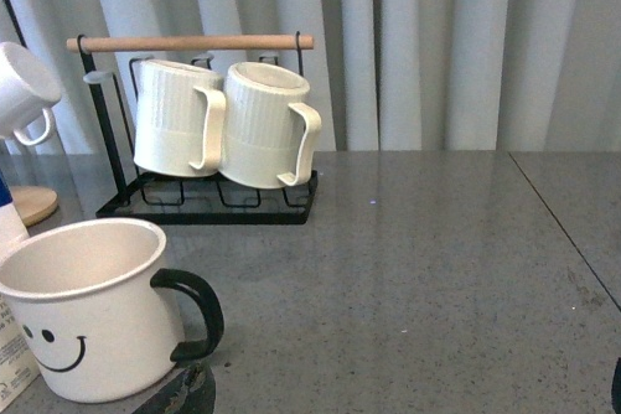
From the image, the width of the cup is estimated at 0.09 m.
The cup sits 0.26 m from the camera.
